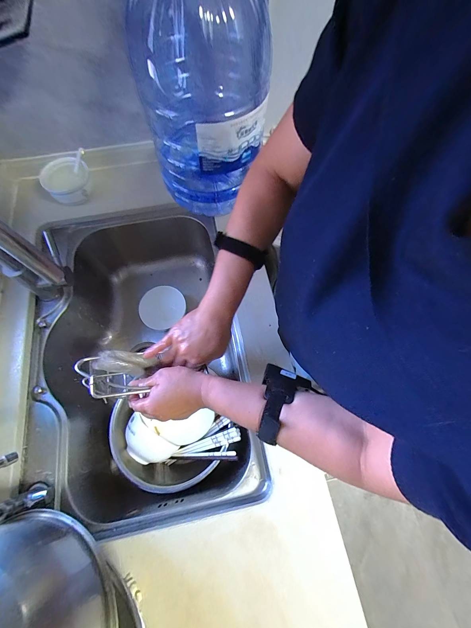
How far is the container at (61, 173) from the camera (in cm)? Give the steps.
Opposite edges: (80, 148), (79, 204)
True size ~ 14.1 cm
Apparent size = sqrt((80 - 79)**2 + (204 - 148)**2) = 56 px
Focal length ~ 260 px
Distance = focal length * true size / apparent size = 260 * 14.1 / 56 = 65.5 cm
